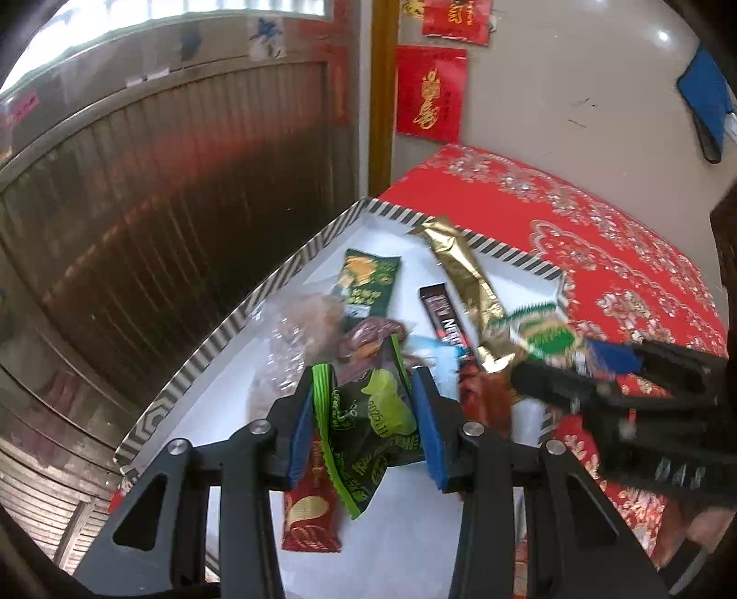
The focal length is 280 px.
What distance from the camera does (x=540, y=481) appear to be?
5.7 centimetres

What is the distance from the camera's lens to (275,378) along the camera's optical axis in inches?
6.03

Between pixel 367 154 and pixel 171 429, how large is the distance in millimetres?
704

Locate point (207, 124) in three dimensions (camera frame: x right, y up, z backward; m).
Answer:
(-0.215, 0.244, -0.282)

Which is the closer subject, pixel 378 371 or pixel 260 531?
pixel 260 531

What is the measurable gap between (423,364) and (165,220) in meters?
0.360

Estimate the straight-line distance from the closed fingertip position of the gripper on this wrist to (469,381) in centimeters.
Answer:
6.8

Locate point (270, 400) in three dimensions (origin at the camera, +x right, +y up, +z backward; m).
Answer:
(-0.054, -0.055, -0.149)

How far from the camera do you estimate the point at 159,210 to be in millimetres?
282

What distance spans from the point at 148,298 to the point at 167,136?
21.9 centimetres

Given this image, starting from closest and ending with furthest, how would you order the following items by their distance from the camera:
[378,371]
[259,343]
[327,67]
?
[378,371], [259,343], [327,67]

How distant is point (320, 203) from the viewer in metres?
0.613

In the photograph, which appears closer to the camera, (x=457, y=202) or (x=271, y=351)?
(x=271, y=351)

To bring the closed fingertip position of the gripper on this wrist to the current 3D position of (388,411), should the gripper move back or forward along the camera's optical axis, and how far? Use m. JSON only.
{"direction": "back", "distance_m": 0.037}

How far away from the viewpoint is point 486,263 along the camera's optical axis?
0.858ft

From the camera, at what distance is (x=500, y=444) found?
68mm

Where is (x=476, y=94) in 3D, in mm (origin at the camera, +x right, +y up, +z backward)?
(262, 495, -495)

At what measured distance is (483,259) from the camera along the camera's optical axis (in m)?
0.259

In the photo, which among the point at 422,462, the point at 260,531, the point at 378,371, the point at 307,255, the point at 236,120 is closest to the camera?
the point at 260,531

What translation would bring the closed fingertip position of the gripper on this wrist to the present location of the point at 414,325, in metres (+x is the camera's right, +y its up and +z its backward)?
(0.039, 0.017, -0.091)

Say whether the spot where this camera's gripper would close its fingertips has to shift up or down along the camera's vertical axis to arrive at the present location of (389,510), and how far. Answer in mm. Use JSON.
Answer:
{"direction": "down", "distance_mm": 85}

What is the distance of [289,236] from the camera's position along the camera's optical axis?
564 millimetres

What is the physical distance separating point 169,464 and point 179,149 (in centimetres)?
37.2

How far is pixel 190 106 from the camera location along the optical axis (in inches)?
9.63

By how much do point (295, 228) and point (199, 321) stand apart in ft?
0.904

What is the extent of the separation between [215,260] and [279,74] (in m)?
0.331
